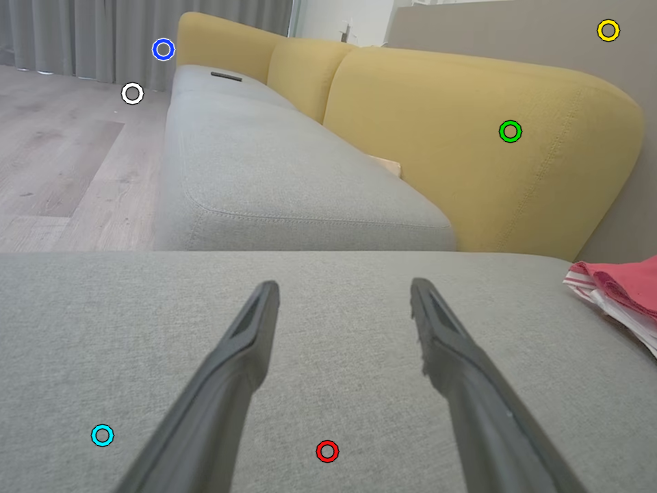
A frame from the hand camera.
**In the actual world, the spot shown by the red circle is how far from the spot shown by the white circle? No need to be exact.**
3.30 m

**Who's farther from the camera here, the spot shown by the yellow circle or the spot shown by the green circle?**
the spot shown by the yellow circle

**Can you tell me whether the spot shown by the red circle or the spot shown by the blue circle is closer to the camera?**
the spot shown by the red circle

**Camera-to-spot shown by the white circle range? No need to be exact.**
2.75 m

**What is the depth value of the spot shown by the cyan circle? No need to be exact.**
0.15 m

